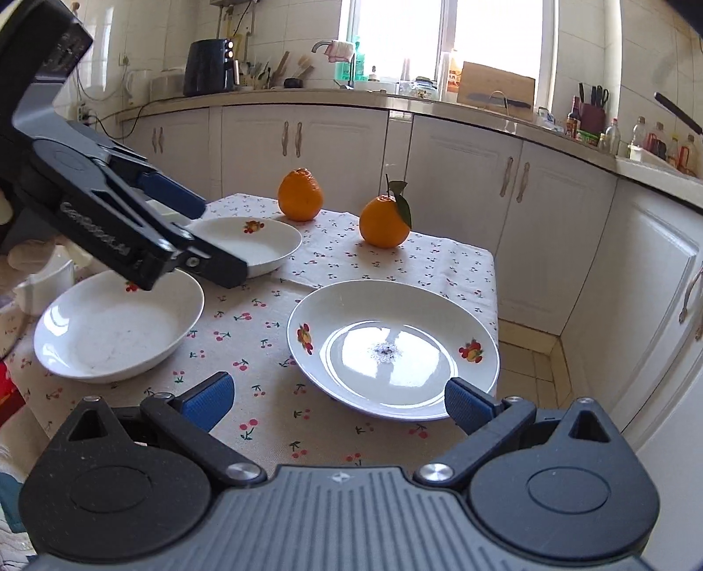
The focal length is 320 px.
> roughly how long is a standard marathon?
about 42 kilometers
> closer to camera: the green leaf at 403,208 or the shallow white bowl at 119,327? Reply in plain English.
The shallow white bowl, it seems.
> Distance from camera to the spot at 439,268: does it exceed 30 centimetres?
Yes
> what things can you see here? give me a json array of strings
["white dishes", "oranges", "patterned tablecloth", "table", "black grippers", "white cabinets", "countertop", "faucet", "cutting board", "knives", "bottles", "window"]
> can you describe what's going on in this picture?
a kitchen table with a cherry-patterned cloth holds white dishes and two oranges, with black grippers in the foreground and white cabinets behind.
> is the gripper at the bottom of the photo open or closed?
the gripper is open, with a wide gap between its two jaws.
